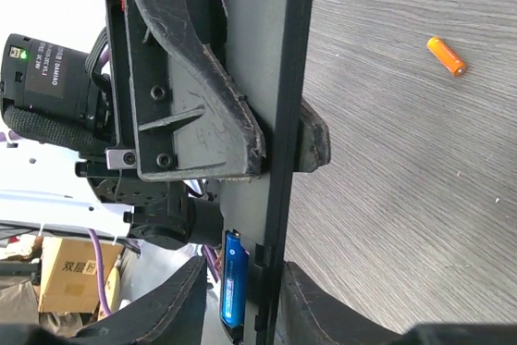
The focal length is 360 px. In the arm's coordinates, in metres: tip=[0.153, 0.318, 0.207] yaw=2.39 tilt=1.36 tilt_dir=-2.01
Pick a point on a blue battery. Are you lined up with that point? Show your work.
Blue battery: pixel (234, 284)
Going straight down, the gripper lands at: (242, 265)
Offset right in the picture: about -0.002 m
Offset up in the picture: about -0.008 m
Picture right, in the arm's axes = (cos(yaw), sin(yaw)) = (cos(2.39), sin(2.39)) = (-0.731, 0.683)
Picture up, in the arm's axes = (-sin(yaw), cos(yaw)) = (-0.683, -0.731)
Move = offset right * picture right + offset up * picture up = -0.002 * (-0.731, 0.683) + (-0.008) * (-0.683, -0.731) = (0.007, 0.004) m
New position = tip + move = (0.153, 0.318) + (0.007, 0.004) = (0.160, 0.322) m
Length of the move = sqrt(0.007^2 + 0.004^2) = 0.008 m
Lined up (within 0.02 m)? 0.008 < 0.02, so yes
